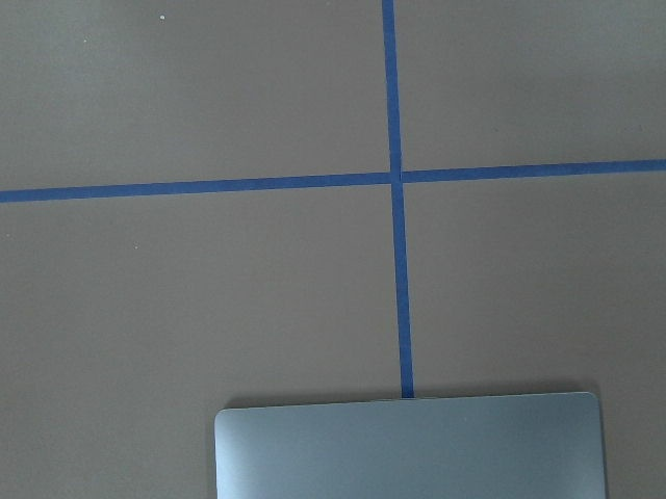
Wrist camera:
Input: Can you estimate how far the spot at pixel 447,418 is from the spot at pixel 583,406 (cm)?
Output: 10.7
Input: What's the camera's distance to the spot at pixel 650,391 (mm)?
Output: 388
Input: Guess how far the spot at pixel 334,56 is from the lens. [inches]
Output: 16.2
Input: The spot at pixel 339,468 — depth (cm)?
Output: 38.0
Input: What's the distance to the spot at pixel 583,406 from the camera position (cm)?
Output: 38.0
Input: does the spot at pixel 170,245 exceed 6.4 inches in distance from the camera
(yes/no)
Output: yes
